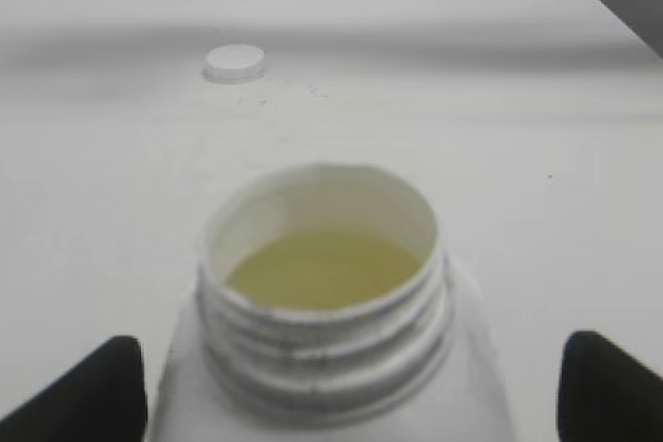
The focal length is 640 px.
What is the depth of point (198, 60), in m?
0.444
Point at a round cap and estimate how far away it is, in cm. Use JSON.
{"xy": [229, 64], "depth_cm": 42.8}
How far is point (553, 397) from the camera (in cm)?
21.2
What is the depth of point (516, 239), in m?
0.279
